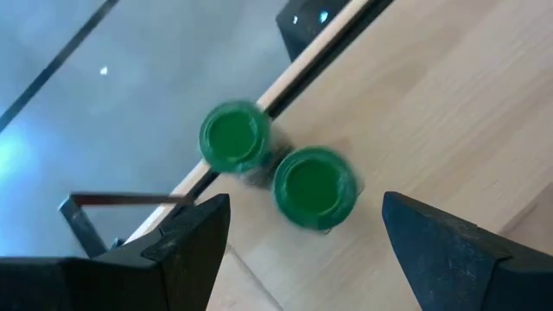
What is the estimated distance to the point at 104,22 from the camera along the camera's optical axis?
4.949 ft

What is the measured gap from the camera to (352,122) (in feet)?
0.831

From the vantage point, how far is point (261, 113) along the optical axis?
6.27 inches

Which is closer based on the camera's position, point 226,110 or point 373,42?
point 226,110

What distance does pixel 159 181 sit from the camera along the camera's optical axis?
4.094ft

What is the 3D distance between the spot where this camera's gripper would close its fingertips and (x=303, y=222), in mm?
34

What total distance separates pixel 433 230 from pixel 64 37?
2.059 m

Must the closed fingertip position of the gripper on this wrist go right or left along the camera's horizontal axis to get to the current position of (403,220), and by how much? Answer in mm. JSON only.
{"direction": "right", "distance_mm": 31}

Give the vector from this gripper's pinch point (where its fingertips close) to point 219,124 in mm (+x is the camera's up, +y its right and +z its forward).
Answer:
(38, -44, 51)

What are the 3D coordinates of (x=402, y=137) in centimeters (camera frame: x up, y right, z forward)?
(1.7, 10.7, 24.2)

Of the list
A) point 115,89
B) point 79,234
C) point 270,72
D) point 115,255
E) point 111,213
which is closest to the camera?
point 115,255

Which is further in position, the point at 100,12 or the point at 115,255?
the point at 100,12

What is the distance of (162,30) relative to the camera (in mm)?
1408

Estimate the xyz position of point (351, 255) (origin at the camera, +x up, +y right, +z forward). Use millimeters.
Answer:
(-82, 61, 235)

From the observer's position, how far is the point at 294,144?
26.1cm

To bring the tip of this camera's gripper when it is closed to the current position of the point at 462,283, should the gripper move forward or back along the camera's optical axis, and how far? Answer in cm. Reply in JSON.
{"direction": "back", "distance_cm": 4.4}

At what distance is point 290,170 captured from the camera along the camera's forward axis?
14.6 cm

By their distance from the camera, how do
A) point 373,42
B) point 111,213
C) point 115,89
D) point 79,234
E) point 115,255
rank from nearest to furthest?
point 115,255 < point 79,234 < point 373,42 < point 111,213 < point 115,89

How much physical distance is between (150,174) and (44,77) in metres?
0.936

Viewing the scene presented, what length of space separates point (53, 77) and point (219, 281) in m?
1.798

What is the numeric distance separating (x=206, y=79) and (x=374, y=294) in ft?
4.065

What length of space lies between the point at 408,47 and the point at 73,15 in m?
1.970

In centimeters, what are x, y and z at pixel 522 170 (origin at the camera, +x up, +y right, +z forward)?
(-1.0, 19.2, 21.8)

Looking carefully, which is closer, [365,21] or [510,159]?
[510,159]

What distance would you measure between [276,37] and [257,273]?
1.186 meters

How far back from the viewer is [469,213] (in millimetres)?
221

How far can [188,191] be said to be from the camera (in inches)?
10.83
